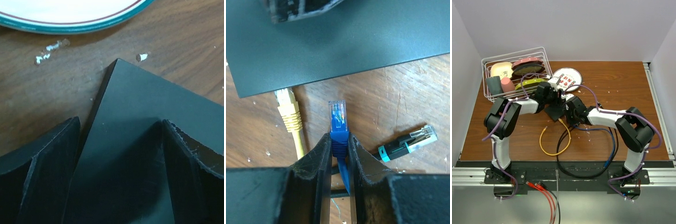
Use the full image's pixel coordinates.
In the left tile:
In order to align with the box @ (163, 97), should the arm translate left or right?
Right.
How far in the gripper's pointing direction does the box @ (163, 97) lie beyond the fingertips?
About 1.9cm.
